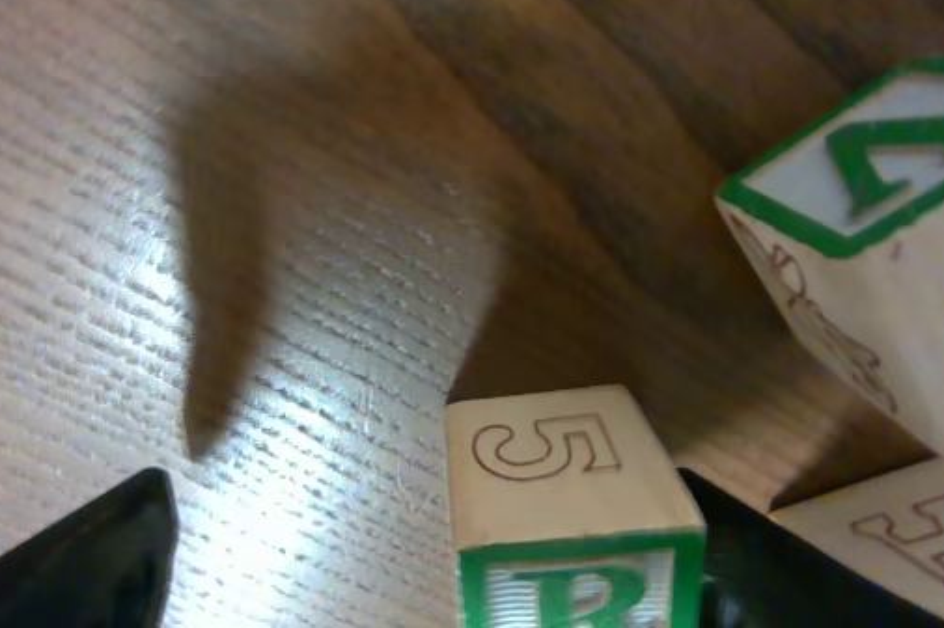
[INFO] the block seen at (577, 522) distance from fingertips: 0.032 m.
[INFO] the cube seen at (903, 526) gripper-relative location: 0.078 m to the right, 0.002 m down, 0.002 m back.
